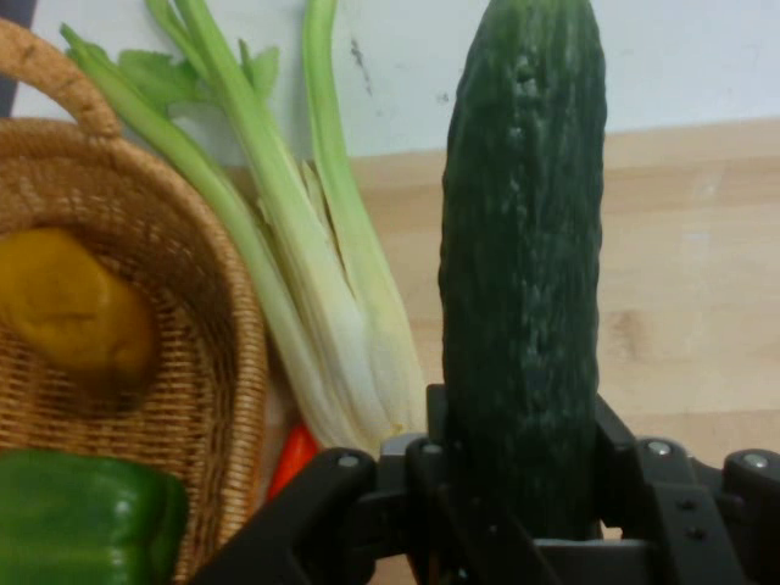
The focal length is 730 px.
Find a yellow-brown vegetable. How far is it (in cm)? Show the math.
Position in the image: (74, 311)
Edge pixels: (38, 353), (106, 270)
Size in the image = sqrt((106 - 38)^2 + (353 - 270)^2) = 107 px
Physical size ≈ 4.5 cm
Depth = focal length * physical size / size in the image = 730 * 4.5 / 107 = 30.7 cm
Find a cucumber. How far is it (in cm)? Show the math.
Position in the image: (523, 256)
Edge pixels: (440, 290), (596, 293)
Size in the image = sqrt((596 - 440)^2 + (293 - 290)^2) = 156 px
Physical size ≈ 2.9 cm
Depth = focal length * physical size / size in the image = 730 * 2.9 / 156 = 13.6 cm
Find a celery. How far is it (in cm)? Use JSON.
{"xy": [310, 280], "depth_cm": 33.6}
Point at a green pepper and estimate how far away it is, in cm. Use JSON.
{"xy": [87, 517], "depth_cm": 28.2}
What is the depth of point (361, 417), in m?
0.310
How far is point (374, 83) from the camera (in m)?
0.423
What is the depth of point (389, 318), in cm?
33.3
